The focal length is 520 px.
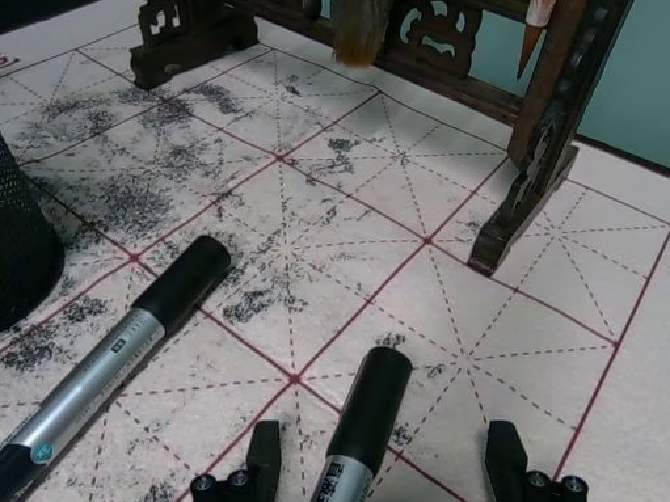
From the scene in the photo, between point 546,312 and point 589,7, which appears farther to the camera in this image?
point 546,312

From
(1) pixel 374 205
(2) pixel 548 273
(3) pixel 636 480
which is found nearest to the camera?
(3) pixel 636 480

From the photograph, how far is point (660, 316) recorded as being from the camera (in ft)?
0.740

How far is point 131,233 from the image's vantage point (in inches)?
9.93

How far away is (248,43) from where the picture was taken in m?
0.387

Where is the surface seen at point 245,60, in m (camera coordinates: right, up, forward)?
(-0.063, 0.134, 0.373)

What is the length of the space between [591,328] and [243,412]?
0.501ft

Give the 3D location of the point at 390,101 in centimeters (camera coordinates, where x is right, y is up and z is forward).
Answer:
(3.7, 9.8, 34.3)

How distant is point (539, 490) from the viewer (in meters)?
0.130

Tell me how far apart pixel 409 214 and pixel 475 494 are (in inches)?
5.57

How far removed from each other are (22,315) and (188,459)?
9.8 cm

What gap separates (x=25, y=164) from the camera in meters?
0.286

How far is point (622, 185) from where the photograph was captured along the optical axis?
292 millimetres

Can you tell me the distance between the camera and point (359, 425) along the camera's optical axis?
172 mm

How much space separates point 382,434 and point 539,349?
0.274ft

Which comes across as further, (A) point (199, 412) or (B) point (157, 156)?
(B) point (157, 156)

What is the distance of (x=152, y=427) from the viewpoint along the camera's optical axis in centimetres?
18.7

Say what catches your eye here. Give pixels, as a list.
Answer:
- water-based marker [361,421]
